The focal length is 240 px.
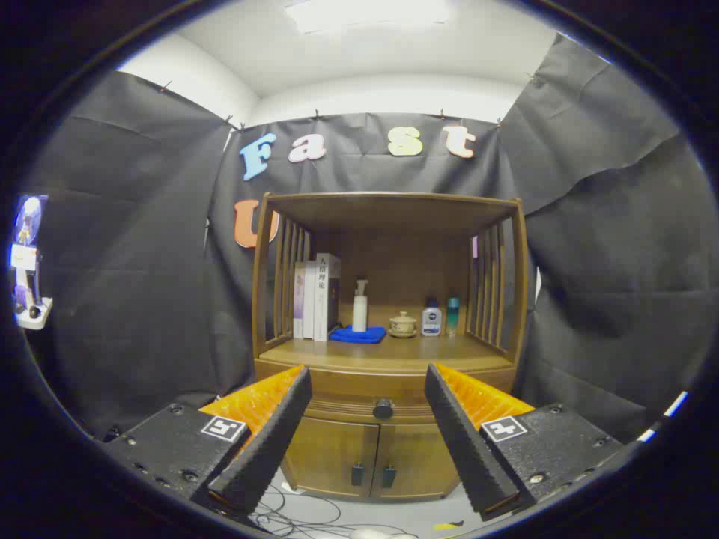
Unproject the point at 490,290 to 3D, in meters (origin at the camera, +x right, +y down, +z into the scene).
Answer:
(0.331, 0.061, 0.547)

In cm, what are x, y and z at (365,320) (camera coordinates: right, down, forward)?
(1.9, 18.3, 73.9)

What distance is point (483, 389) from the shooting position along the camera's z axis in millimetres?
97

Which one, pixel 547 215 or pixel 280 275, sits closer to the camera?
pixel 280 275

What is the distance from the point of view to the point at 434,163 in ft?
3.74

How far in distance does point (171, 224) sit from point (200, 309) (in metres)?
0.49

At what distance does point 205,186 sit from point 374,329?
116.9 centimetres

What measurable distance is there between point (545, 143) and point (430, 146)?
2.176ft

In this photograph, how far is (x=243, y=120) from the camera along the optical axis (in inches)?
50.22

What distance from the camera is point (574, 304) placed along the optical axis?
619mm

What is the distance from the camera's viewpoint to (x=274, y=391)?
0.11 metres

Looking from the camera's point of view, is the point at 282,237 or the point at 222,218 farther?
the point at 222,218

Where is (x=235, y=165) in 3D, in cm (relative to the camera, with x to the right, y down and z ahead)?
(-74.7, -71.4, 116.7)

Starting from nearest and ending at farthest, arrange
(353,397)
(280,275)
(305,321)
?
(353,397) → (280,275) → (305,321)

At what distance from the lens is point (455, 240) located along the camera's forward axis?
75.2 cm

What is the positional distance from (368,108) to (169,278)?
161.2 centimetres

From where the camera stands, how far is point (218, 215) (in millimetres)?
1116

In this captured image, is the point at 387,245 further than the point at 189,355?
No

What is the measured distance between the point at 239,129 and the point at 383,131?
3.219 feet

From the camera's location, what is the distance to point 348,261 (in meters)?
0.79

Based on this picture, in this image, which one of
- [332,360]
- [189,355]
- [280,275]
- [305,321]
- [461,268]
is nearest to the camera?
[332,360]

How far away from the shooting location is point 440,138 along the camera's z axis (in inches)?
45.60

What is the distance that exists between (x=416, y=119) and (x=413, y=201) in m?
1.20
